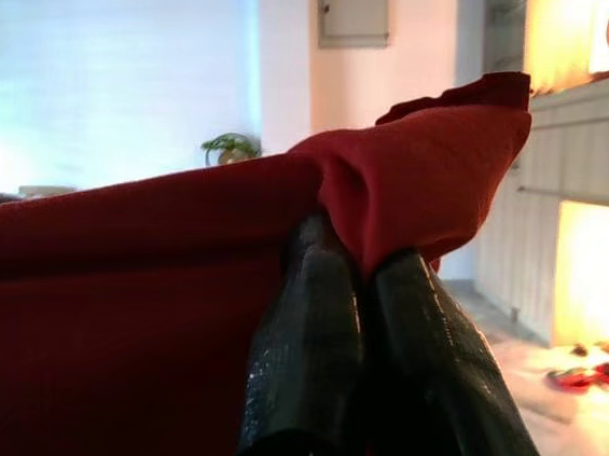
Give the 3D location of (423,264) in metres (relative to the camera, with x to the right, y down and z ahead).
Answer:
(0.018, 0.006, 0.067)

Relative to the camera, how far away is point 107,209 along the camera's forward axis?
0.299ft

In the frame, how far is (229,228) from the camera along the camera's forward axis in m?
0.093

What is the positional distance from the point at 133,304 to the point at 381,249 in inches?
2.05

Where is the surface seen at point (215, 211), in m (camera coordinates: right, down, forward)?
(-0.019, -0.004, 0.093)

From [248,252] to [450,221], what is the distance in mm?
42

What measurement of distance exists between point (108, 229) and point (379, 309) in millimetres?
61

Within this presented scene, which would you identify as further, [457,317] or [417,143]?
[417,143]

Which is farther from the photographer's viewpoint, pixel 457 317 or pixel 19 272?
pixel 19 272

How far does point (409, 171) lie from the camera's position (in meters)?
0.080

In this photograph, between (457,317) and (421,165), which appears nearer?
(457,317)

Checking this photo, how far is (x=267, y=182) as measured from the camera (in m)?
0.095

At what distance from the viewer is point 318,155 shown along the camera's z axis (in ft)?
0.308

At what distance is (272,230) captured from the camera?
9.3cm

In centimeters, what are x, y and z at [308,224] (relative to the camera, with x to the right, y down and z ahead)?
(0.1, -0.1, 8.5)

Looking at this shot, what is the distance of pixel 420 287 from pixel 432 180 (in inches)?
1.06

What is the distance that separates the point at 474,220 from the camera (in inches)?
3.46

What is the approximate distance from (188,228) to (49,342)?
3.5 cm

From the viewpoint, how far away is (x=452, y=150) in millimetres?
91

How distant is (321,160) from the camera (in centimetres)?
9.3
